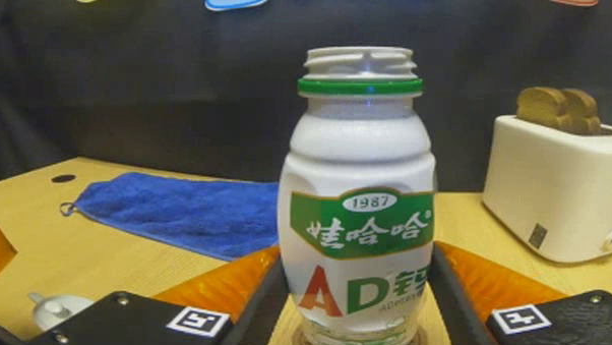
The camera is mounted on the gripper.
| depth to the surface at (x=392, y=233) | 9.9 cm |
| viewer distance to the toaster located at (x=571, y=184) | 20.0 cm |
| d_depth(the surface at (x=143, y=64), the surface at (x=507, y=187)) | 14.6 cm |
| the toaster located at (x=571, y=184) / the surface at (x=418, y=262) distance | 22.0 cm |
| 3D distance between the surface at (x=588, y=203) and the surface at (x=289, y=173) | 28.2 cm |
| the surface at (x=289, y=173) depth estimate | 10.7 cm |
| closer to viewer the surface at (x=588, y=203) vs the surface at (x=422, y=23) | The surface at (x=588, y=203) |
